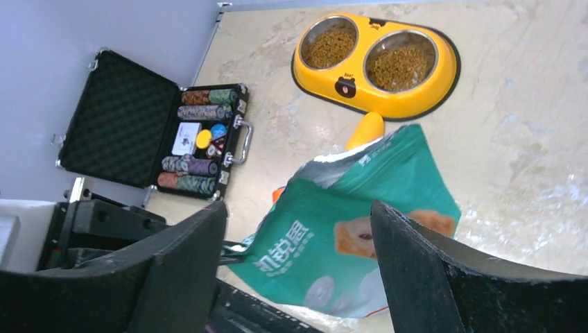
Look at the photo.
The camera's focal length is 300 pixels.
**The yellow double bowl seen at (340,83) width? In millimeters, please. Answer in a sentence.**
The span of the yellow double bowl seen at (340,83) from edge to edge is 192 mm.

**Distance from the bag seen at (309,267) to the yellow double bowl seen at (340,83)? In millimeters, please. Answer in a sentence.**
The yellow double bowl seen at (340,83) and the bag seen at (309,267) sit about 433 mm from each other.

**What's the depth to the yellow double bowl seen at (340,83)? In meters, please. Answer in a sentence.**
The yellow double bowl seen at (340,83) is at a depth of 0.622 m.

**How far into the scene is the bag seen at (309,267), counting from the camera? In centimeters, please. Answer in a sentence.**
In camera coordinates, the bag seen at (309,267) has a depth of 29.5 cm.

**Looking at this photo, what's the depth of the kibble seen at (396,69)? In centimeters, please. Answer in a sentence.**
In this image, the depth of the kibble seen at (396,69) is roughly 60.7 cm.

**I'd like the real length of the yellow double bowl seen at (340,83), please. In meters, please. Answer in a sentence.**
In the real world, the longest dimension of the yellow double bowl seen at (340,83) is about 0.347 m.

